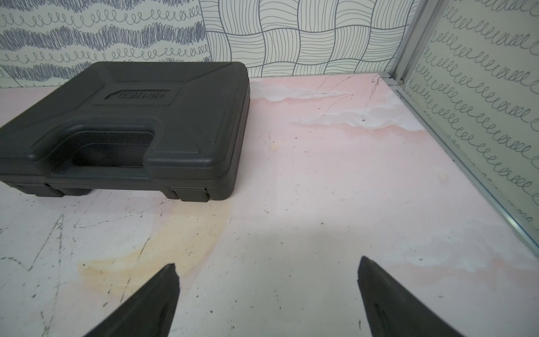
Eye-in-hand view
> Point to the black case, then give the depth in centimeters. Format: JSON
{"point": [125, 125], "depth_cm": 18.7}
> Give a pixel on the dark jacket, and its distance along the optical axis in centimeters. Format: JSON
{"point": null, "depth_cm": null}
